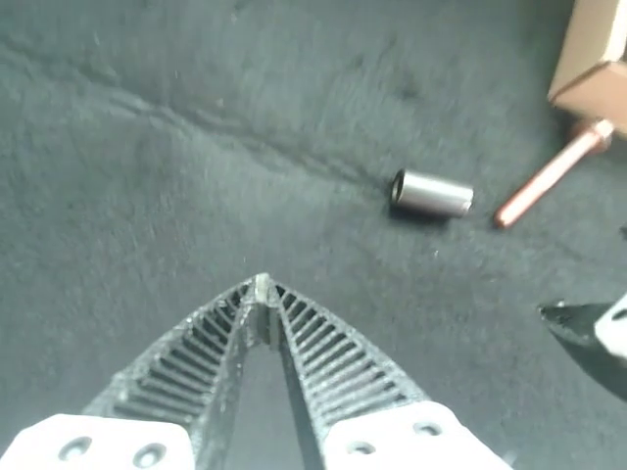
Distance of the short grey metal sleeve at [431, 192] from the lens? 20.0 cm.
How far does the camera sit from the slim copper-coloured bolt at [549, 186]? 21.1 cm.
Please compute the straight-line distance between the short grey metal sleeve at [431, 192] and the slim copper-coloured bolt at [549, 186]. 5.9 cm.
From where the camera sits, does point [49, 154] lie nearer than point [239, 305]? No.
